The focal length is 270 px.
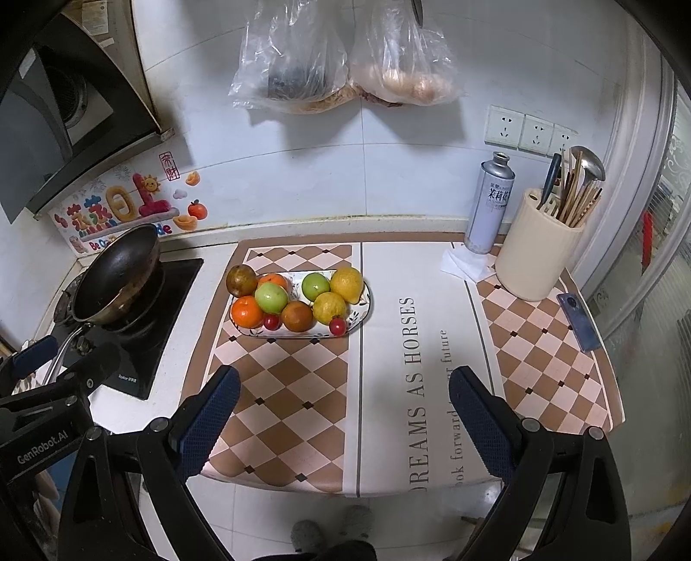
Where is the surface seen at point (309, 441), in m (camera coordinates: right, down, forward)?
(-0.051, 0.225, 0.358)

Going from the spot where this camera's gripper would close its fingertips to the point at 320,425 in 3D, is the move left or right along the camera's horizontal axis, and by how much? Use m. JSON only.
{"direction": "left", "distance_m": 0.037}

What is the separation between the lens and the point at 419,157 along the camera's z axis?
50.0 centimetres

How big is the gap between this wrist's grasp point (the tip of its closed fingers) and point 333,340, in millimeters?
344

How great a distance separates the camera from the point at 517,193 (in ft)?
1.74

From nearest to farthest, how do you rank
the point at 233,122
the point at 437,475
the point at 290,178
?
the point at 437,475
the point at 233,122
the point at 290,178

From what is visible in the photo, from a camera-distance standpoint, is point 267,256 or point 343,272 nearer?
point 343,272

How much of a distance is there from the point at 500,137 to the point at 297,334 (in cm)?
58.5

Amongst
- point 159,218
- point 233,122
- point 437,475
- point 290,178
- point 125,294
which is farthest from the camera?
point 159,218

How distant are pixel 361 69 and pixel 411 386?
52.8 cm

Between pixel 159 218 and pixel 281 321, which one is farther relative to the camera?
pixel 159 218

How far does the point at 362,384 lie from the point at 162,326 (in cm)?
46.3

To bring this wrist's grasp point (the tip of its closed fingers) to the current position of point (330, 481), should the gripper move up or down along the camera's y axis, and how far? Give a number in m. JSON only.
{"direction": "down", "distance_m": 0.235}

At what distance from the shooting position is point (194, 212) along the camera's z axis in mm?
619

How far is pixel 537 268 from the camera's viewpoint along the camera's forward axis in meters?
0.42

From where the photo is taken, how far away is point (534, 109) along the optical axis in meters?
0.36

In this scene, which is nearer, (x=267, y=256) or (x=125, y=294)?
(x=125, y=294)

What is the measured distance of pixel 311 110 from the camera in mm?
391

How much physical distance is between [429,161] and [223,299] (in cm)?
54.5

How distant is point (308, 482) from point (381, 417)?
0.15 metres

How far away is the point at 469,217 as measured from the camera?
60.9 centimetres

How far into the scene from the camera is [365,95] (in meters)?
0.38

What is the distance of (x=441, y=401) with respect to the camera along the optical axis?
1.246 ft

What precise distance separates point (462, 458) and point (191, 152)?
2.616 ft

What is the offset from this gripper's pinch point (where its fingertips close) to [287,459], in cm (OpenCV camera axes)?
(-8.5, 21.4, 21.0)

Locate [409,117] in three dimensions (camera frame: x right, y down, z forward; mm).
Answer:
(129, -346, 430)

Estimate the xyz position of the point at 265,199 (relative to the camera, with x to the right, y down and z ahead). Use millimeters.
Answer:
(-187, -226, 595)
